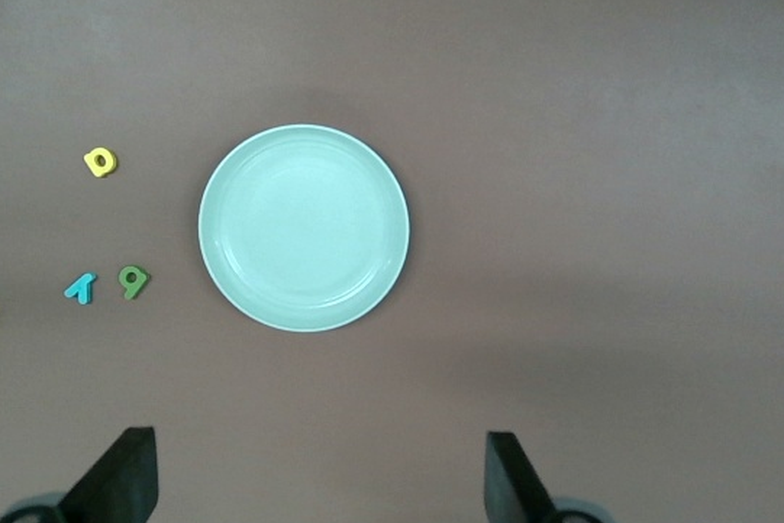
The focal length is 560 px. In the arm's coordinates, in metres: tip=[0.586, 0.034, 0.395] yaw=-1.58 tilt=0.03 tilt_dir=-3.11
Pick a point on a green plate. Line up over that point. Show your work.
Green plate: at (303, 216)
Where the gripper would land: (347, 241)
Offset right in the picture ≈ -0.042 m
Offset up in the picture ≈ 0.026 m
Picture right, in the arm's axes = (cos(yaw), sin(yaw)) = (cos(-1.58), sin(-1.58)) = (-0.009, -1.000)
Picture up, in the arm's axes = (-sin(yaw), cos(yaw)) = (1.000, -0.009)
Move = offset right · picture right + offset up · picture up = -0.042 · (-0.009, -1.000) + 0.026 · (1.000, -0.009) = (0.026, 0.042) m
Goal = tip + move = (0.586, 0.034) + (0.026, 0.042) = (0.612, 0.076) m
Length of the move = √(0.026² + 0.042²) = 0.049 m
Lined up to begin with (within 0.02 m)? 0.049 ≥ 0.02, so no
